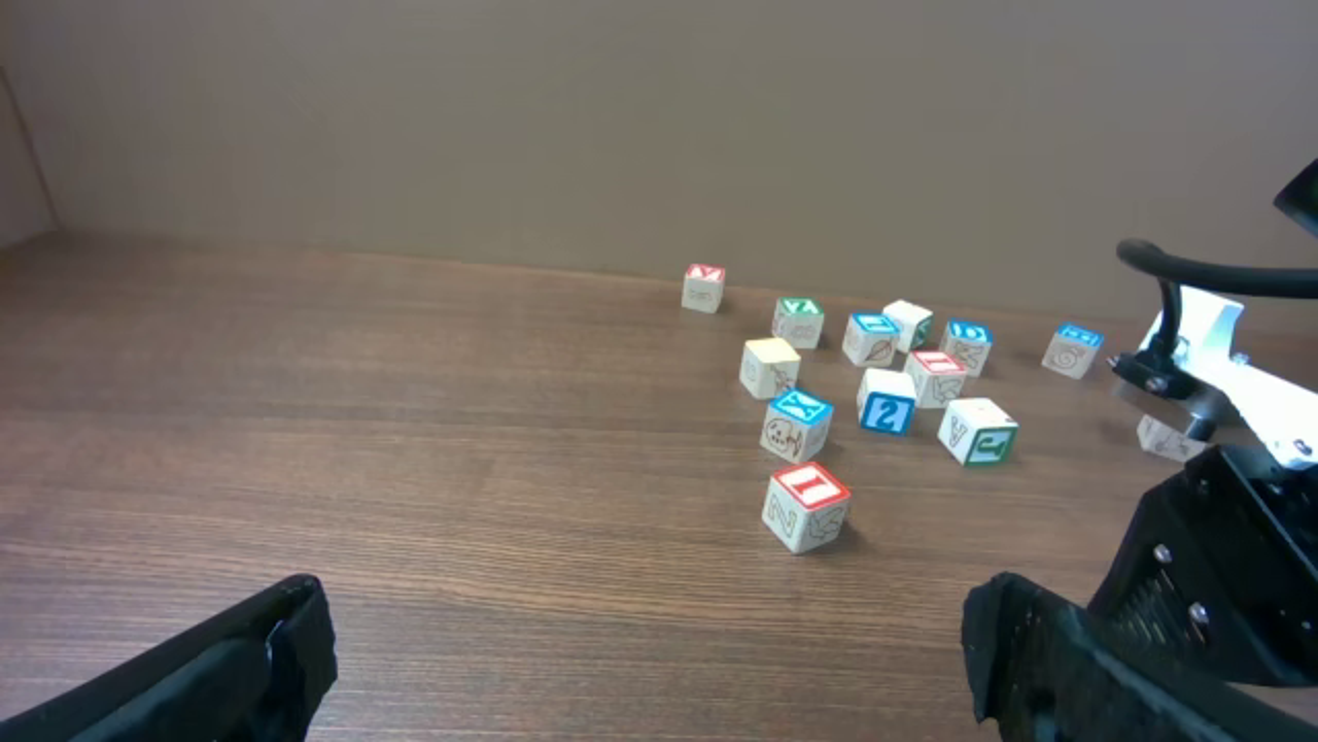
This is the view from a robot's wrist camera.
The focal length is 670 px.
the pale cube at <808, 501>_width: 46 millimeters
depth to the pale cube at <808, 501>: 327 millimeters
